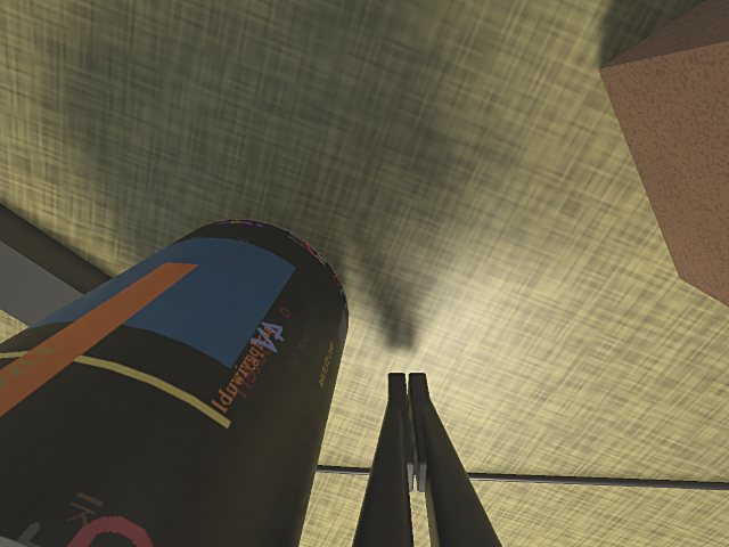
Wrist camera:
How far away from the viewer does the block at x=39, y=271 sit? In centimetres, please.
Around 13 cm.
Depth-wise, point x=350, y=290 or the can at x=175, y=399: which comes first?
The can at x=175, y=399.
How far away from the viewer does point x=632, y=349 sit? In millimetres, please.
Around 140 mm.
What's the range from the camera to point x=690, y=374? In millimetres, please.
Around 142 mm.
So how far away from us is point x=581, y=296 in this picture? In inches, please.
Around 5 in.
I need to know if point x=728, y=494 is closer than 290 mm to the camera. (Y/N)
Y.
